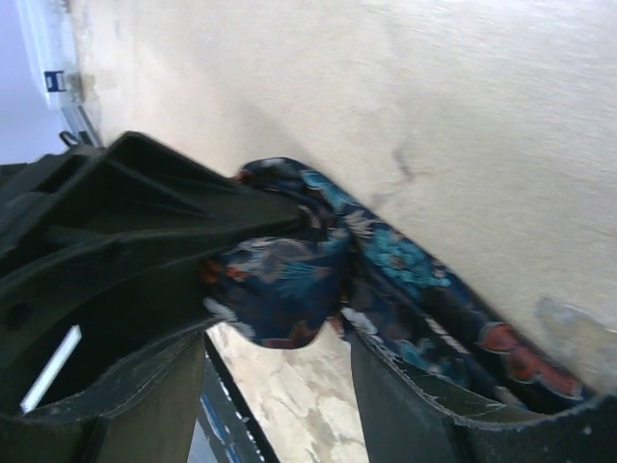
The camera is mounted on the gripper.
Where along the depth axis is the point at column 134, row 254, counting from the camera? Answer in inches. 5.3 in
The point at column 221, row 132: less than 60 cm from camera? yes
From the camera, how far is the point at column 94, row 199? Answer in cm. 14.5 cm
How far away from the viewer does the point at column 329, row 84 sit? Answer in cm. 17.0 cm
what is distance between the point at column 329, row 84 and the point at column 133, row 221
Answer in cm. 9.3 cm
